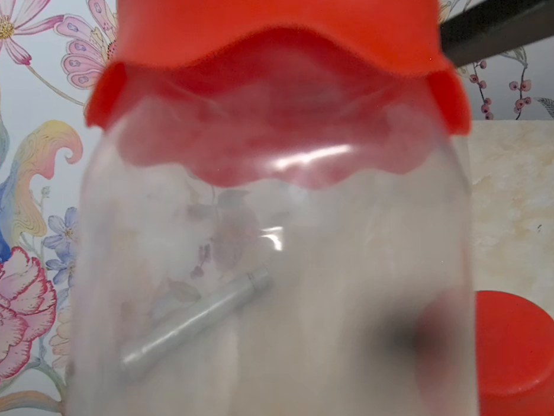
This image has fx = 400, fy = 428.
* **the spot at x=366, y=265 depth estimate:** 2.6in
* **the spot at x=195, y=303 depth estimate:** 2.6in
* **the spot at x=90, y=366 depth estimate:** 2.6in
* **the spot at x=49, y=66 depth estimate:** 15.9in
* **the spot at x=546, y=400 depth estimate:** 7.0in
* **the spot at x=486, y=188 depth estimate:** 20.0in
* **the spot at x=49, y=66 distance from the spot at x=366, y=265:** 17.3in
